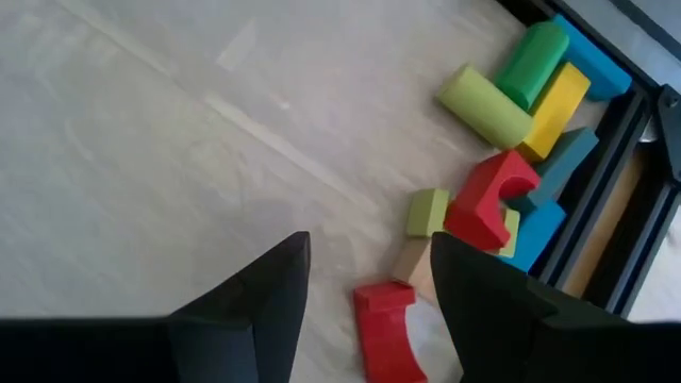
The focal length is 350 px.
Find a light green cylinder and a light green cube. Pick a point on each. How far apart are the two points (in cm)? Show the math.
Light green cylinder: at (484, 104), depth ≈ 22.3 cm
Light green cube: at (428, 211), depth ≈ 21.4 cm
Difference in the image plane ≈ 7.9 cm
Depth difference = 22.3 - 21.4 = 0.9 cm
Total distance = sqrt(difference in the image plane^2 + depth difference^2) = sqrt(7.9^2 + 0.9^2) = 8.0 cm
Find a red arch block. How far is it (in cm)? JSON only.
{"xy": [385, 326], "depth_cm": 21.4}
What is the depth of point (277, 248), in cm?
8.7
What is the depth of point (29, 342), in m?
0.034
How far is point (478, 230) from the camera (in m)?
0.204
